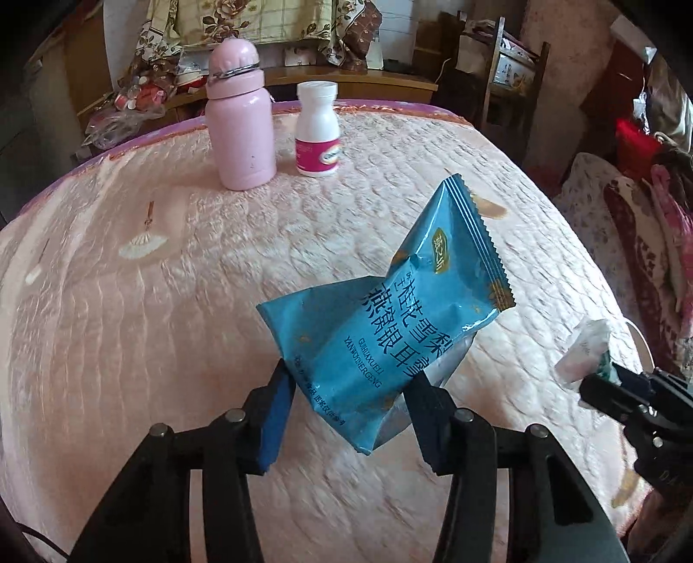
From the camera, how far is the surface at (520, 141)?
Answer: 1018 mm
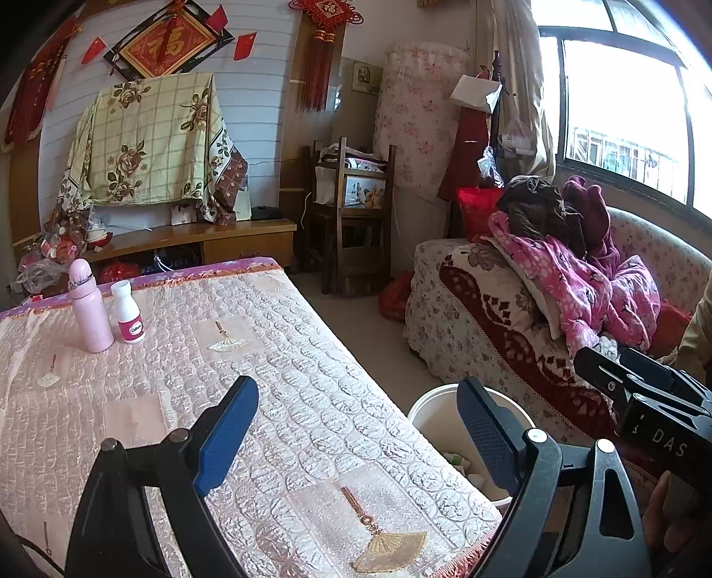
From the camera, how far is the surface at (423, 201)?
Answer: 1600 mm
